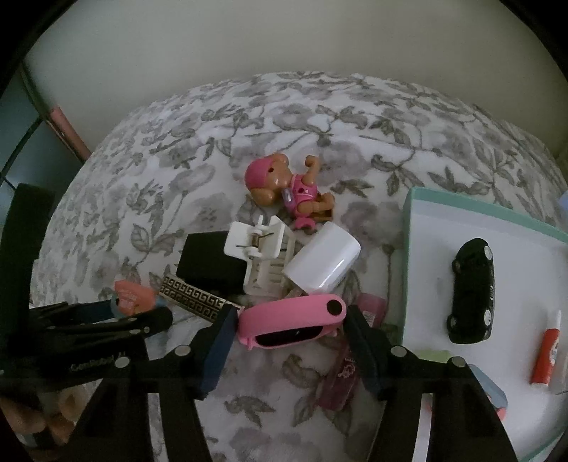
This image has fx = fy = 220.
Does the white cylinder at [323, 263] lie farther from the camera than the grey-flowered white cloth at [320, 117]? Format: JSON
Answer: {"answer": false}
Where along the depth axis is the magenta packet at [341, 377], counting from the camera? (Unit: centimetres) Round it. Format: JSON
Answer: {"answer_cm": 12}
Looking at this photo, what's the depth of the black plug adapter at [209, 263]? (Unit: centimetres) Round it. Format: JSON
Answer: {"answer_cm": 15}
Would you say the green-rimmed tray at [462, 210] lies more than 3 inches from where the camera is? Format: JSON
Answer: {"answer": true}
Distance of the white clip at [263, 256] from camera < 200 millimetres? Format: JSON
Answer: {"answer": true}
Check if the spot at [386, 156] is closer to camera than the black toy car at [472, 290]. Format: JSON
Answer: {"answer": false}
